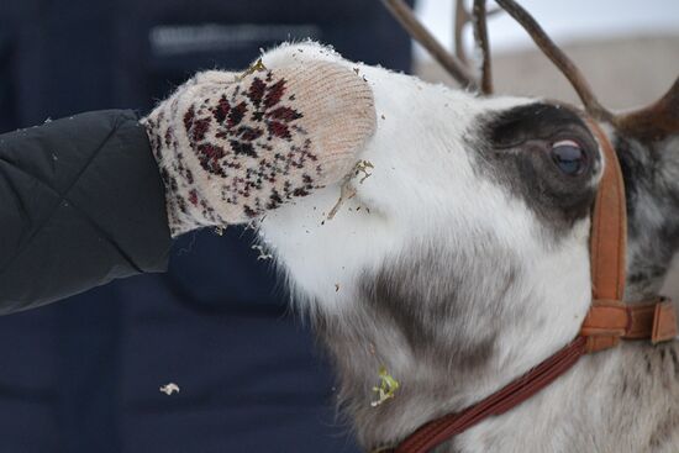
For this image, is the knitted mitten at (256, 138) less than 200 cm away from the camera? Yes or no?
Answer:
yes
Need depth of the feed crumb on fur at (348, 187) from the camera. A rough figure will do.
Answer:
108 cm
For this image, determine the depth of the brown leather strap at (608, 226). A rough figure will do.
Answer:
119 cm
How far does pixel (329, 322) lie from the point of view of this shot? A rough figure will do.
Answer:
119 cm
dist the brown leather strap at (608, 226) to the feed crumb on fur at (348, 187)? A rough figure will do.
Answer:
24 cm
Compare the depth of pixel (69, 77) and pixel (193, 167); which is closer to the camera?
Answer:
pixel (193, 167)
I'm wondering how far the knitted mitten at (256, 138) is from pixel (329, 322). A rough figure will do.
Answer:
22 cm
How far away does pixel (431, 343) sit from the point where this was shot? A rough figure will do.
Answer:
117 cm
